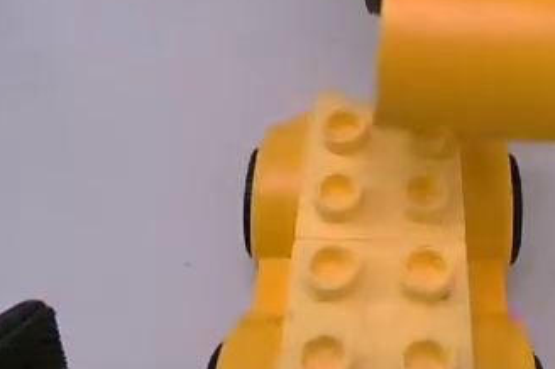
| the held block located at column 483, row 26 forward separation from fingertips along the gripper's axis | 1 in |
